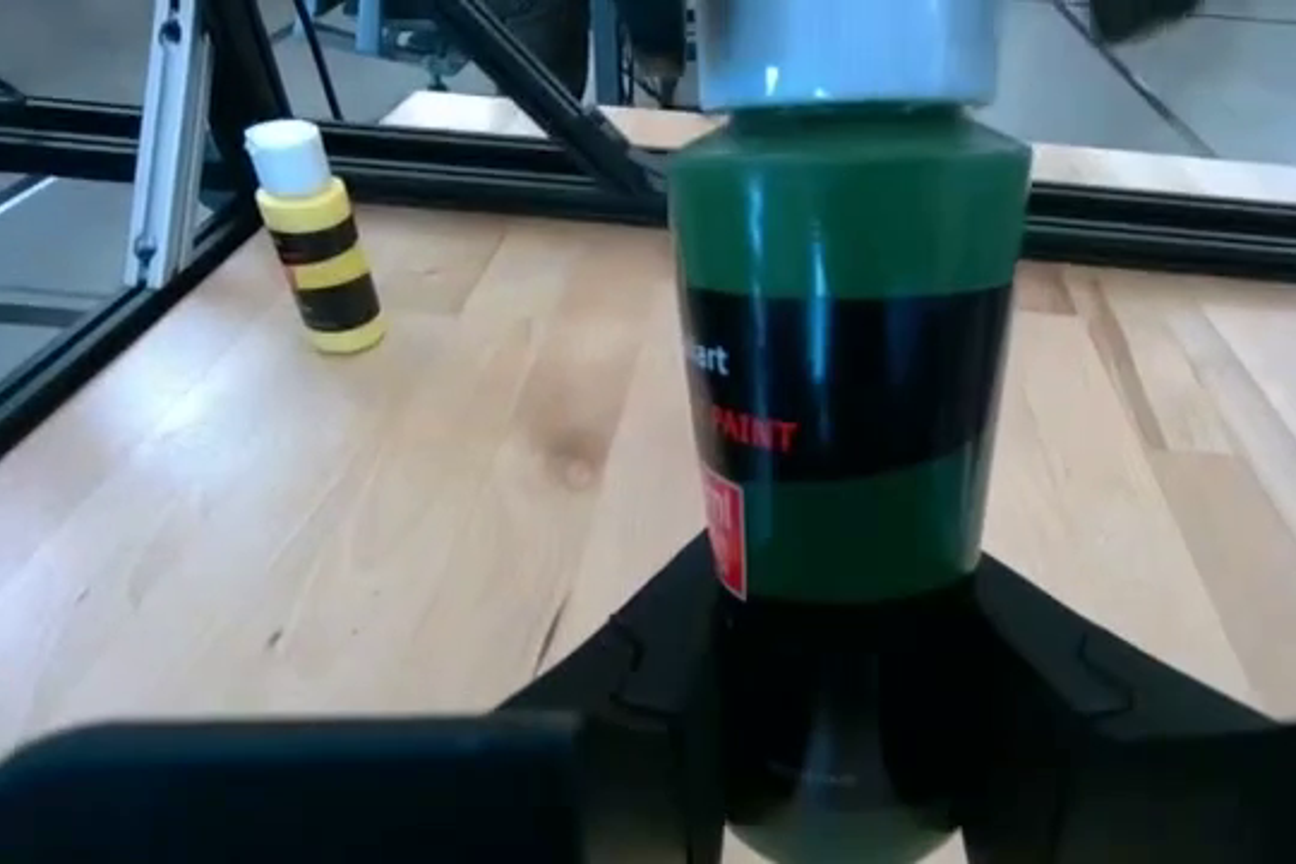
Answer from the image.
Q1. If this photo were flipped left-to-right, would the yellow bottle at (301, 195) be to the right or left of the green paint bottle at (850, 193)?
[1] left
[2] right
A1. [2]

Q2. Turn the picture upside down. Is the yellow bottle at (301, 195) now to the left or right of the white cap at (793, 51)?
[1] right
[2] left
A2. [1]

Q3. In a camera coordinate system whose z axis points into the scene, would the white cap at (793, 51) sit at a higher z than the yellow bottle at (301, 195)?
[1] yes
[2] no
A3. [2]

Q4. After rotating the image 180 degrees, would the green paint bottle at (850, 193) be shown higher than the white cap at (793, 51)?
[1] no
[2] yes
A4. [2]

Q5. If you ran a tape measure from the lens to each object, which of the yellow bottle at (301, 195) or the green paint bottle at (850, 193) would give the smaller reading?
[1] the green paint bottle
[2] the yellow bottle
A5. [1]

